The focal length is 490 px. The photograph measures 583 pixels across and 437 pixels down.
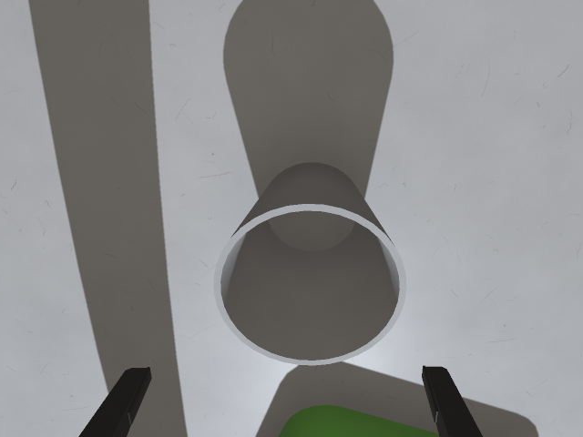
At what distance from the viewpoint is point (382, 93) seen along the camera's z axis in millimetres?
253

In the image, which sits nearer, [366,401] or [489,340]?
[489,340]

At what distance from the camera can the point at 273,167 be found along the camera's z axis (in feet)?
0.897

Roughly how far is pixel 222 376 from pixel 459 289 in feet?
0.561

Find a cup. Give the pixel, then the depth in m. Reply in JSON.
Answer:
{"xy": [310, 270], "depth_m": 0.277}

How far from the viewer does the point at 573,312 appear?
307 mm

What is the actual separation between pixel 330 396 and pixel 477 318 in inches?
4.62

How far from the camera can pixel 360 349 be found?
0.221 meters

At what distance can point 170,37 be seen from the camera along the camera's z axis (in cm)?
24.6

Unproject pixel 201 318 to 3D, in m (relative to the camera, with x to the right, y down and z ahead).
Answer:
(-0.058, 0.065, 0.322)

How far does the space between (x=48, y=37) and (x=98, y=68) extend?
2.7 centimetres

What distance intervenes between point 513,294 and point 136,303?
240mm

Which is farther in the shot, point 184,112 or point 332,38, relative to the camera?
point 184,112

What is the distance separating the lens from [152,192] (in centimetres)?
28.4

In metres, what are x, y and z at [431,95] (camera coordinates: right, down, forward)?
(0.073, -0.064, 0.252)

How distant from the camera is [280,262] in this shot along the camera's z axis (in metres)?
0.274

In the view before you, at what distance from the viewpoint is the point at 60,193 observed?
0.942 feet

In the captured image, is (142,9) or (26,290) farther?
(26,290)
